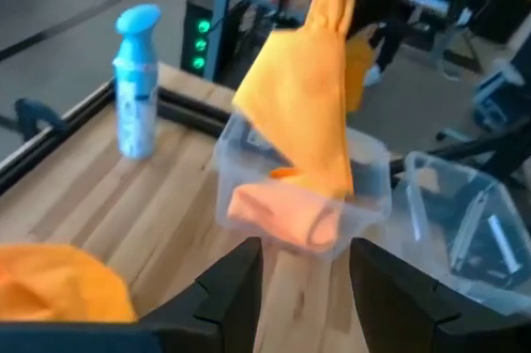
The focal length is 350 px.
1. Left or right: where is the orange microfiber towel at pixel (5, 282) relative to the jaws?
Looks like left.
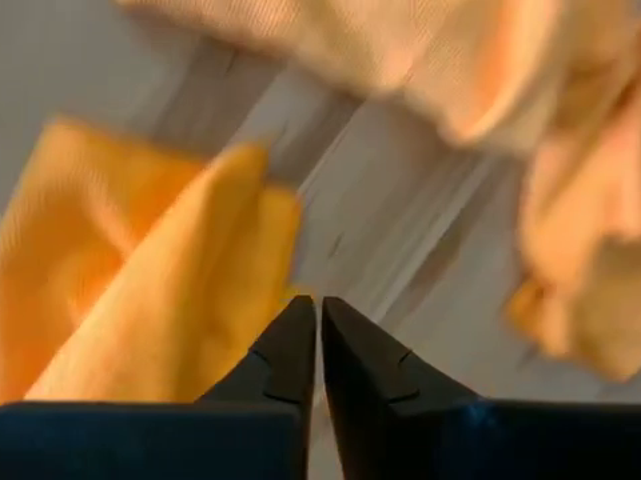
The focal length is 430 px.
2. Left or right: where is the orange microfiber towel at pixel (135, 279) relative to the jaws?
Looks like left.
